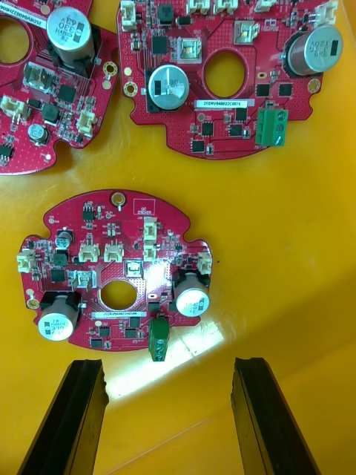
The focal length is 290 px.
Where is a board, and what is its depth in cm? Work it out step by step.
Location: (148, 245)
Endpoints: (17, 262), (209, 278)
Span in pixels = sqrt((209 - 17)^2 + (278 - 262)^2) = 193 px
Real span ≈ 9.0 cm
Depth = focal length * real span / span in pixels = 290 * 9.0 / 193 = 13.5 cm
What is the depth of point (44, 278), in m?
0.14
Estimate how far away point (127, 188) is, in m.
0.14
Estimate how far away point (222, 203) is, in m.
0.15
